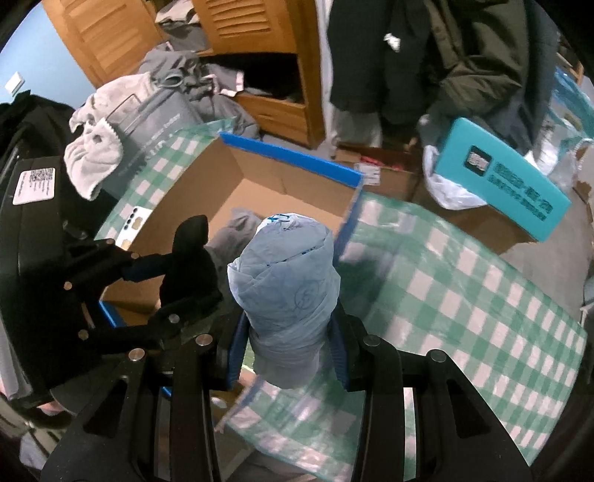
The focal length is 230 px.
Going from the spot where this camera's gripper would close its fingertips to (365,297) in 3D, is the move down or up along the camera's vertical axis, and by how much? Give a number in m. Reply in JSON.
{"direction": "down", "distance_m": 0.035}

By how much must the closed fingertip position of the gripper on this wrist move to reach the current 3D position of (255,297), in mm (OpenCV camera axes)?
(-14, -14, -41)

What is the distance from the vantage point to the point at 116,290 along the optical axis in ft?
0.813

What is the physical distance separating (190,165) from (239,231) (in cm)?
12.0

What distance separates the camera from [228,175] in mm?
363

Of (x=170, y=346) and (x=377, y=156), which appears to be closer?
(x=170, y=346)

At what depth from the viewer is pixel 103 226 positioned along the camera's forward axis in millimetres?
431

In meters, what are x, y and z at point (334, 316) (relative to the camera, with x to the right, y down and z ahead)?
(0.022, 0.035, 0.100)

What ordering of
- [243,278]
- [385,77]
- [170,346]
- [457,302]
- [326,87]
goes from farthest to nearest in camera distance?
[326,87], [385,77], [457,302], [170,346], [243,278]

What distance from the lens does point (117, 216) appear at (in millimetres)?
432

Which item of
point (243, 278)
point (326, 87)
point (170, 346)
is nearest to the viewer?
point (243, 278)

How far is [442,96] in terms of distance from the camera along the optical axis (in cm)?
28.9

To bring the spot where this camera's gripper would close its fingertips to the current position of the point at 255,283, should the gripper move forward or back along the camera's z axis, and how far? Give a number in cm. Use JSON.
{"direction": "back", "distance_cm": 4.2}

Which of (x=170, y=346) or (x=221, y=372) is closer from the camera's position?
(x=221, y=372)

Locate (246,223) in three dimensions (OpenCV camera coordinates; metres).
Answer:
(-0.051, -0.022, 0.285)

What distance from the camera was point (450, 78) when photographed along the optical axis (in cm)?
26.3

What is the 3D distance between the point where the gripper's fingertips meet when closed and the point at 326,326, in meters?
0.031

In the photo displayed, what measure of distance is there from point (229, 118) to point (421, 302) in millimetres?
608

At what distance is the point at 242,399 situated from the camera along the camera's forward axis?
0.529ft

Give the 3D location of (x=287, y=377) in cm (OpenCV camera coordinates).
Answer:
(0.0, 8.1, 11.9)

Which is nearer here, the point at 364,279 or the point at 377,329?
the point at 377,329

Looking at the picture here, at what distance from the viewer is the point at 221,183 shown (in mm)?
358

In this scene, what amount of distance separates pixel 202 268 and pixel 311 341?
0.101 meters

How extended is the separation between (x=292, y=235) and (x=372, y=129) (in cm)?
74.6

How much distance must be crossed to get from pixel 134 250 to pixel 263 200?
21.7cm

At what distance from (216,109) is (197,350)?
3.017 ft

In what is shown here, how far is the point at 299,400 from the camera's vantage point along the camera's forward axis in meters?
0.230
